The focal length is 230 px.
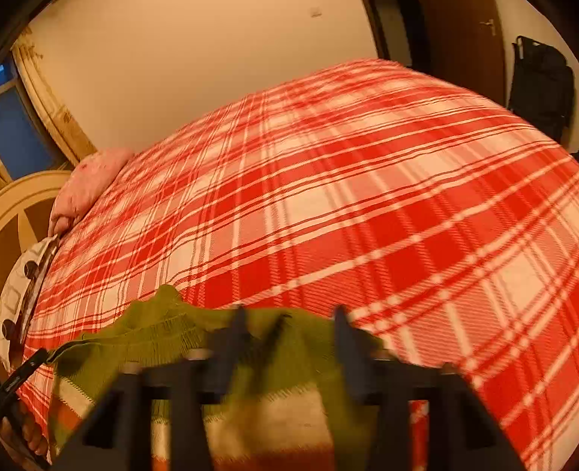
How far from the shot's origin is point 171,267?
0.821 feet

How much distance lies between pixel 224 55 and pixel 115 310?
5.777 feet

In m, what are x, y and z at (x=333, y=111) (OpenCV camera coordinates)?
(0.088, -0.254, 0.418)

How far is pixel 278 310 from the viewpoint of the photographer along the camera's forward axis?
153mm

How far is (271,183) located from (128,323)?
24.6 cm

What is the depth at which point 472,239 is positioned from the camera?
15.2cm

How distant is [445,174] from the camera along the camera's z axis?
0.21m

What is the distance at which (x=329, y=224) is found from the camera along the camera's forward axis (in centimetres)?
20.8

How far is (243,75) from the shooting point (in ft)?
4.58

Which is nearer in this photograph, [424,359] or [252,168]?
[424,359]

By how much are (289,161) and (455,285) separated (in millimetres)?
253

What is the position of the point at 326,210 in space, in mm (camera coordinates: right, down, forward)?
(36, -24, 221)

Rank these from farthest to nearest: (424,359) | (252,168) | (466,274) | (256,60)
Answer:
(256,60), (252,168), (466,274), (424,359)

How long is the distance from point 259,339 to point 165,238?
239 millimetres

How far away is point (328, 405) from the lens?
10.0cm

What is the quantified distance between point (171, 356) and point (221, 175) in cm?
28.6

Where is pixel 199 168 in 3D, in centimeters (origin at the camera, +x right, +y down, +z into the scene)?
(-18.4, -13.8, 43.4)

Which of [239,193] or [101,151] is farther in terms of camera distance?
[101,151]

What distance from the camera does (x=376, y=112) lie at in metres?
0.36

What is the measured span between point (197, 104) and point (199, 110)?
51 mm

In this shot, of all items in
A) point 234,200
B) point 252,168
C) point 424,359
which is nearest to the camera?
point 424,359

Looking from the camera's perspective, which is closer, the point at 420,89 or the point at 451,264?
the point at 451,264

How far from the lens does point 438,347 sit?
11.4 cm
